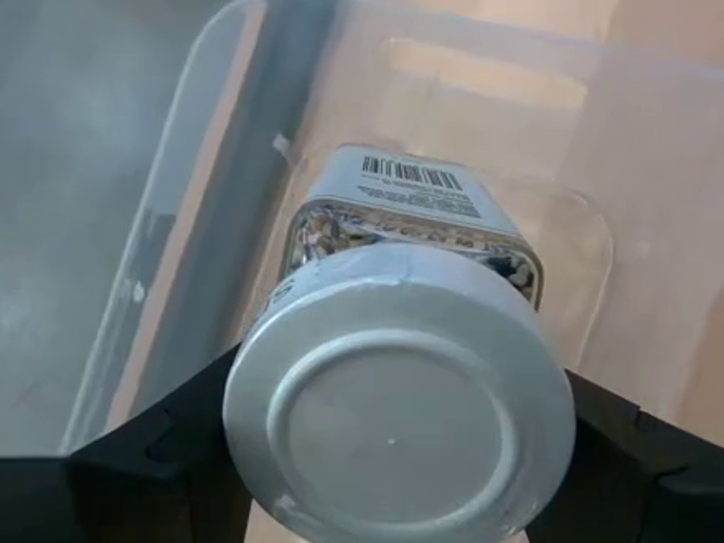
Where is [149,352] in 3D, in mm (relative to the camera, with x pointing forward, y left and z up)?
(186, 77, -29)

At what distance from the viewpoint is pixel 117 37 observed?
44.48 inches

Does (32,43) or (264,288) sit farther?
(32,43)

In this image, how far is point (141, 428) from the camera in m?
0.066

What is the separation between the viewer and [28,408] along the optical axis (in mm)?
1085

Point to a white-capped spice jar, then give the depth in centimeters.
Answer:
[399,382], 6.5 centimeters

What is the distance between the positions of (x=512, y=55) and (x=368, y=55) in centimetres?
5.2

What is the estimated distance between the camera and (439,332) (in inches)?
2.52

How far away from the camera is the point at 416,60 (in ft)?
0.660

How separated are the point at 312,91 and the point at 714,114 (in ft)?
0.455

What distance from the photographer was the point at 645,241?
0.188 m

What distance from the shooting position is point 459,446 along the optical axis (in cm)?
6.7

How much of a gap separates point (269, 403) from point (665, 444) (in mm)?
48

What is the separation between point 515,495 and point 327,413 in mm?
26

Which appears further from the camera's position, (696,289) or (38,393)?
(38,393)

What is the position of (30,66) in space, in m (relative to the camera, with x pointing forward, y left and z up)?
(1.148, 0.757, 0.468)

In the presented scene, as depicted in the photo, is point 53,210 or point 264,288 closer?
point 264,288

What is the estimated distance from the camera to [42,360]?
42.90 inches
